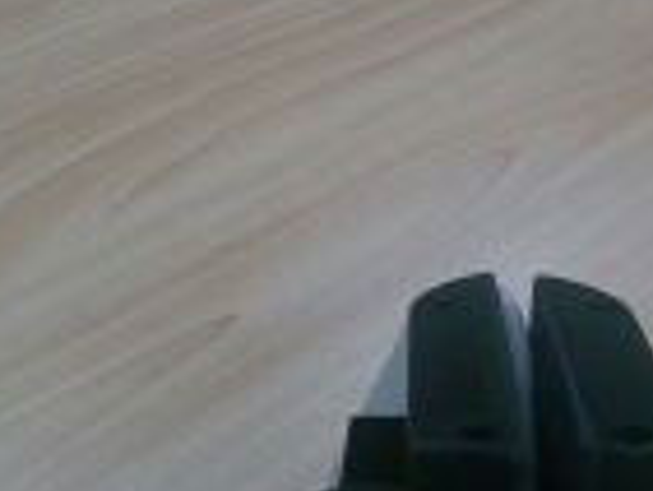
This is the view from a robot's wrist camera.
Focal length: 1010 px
How far off is the spot at (400, 460) from whoever took this picture, in mm?
Answer: 84 mm
does the spot at (122, 99) sit further than 600 mm away from the lens
Answer: nope
From the camera, how far is the spot at (465, 247), in mm?
Answer: 274 mm
distance from the spot at (493, 210) to the spot at (363, 85), in mm?
Answer: 60 mm
